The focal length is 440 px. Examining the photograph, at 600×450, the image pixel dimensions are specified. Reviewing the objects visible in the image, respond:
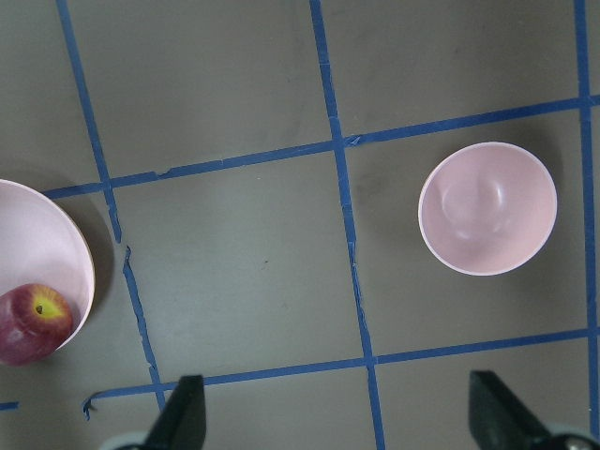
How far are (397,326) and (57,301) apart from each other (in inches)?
14.14

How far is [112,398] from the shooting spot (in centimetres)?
50.7

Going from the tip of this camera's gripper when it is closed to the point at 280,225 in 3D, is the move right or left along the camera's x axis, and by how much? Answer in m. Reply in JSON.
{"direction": "left", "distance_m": 0.033}

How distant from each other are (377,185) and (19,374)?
465mm

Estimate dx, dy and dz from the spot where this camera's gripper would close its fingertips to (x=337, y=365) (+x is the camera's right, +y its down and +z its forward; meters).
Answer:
(0.028, 0.096, 0.322)

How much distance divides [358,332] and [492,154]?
22.6cm

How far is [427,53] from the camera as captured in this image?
40.8 cm

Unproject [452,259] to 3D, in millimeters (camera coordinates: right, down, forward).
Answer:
(142, 31, 409)

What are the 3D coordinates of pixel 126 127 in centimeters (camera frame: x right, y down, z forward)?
(-17.6, -10.0, 43.8)

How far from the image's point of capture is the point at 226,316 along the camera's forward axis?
0.477 m

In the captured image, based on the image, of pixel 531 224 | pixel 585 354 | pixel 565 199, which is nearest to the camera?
pixel 531 224

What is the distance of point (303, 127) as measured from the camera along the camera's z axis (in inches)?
16.89

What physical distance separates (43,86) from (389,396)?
48.9 cm

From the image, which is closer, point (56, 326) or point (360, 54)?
point (360, 54)

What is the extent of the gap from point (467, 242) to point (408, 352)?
137mm

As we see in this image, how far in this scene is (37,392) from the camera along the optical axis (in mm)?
511

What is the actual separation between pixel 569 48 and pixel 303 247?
31.4 cm

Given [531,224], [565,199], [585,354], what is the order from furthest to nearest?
[585,354] > [565,199] > [531,224]

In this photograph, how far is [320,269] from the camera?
460mm

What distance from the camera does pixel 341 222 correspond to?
0.448m

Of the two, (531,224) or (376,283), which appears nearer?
(531,224)

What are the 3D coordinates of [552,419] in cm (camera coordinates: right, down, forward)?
(28.0, 21.5, 48.3)

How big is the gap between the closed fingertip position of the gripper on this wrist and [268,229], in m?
0.301

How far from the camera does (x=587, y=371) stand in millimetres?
468

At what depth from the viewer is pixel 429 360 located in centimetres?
47.6

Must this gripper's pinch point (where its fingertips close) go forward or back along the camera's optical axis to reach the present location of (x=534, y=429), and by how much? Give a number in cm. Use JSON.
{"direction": "back", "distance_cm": 5.0}
